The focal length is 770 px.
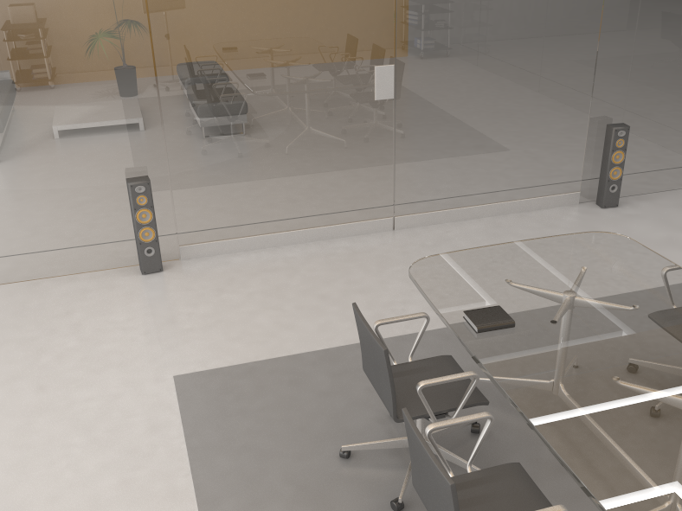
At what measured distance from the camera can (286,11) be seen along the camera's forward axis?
530 cm

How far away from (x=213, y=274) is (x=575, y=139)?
3.19 metres

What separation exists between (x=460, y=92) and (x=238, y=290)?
2.29 meters

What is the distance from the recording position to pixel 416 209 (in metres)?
6.22

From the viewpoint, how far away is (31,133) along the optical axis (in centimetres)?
515

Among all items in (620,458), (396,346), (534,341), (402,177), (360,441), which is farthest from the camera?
(402,177)

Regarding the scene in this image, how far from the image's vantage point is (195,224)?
5.73 meters

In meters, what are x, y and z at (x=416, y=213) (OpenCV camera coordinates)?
(0.61, -0.34, 6.24)

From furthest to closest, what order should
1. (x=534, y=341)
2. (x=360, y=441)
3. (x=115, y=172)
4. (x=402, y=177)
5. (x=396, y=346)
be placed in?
(x=402, y=177) > (x=115, y=172) > (x=396, y=346) > (x=360, y=441) > (x=534, y=341)

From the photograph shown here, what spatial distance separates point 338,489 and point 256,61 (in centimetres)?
312

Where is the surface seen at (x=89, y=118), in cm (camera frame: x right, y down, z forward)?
(-170, -92, 523)

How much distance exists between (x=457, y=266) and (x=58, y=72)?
295 centimetres

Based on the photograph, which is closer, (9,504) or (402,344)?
(9,504)

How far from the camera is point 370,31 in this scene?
5528 millimetres

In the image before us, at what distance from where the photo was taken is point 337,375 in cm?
435

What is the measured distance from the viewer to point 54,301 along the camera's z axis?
5.26m

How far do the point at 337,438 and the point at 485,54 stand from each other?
3.36 meters

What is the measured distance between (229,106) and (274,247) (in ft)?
3.77

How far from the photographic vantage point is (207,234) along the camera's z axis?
5.79 metres

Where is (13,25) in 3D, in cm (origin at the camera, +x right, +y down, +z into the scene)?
(-205, -144, 487)

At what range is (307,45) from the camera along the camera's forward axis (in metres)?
5.44

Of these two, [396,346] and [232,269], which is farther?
[232,269]

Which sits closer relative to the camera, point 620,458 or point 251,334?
point 620,458
